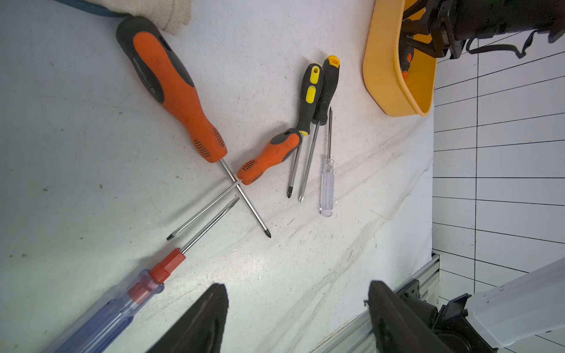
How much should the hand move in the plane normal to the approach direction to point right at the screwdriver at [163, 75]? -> 85 mm to the left; 85 mm up.
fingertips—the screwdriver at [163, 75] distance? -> ~147 mm.
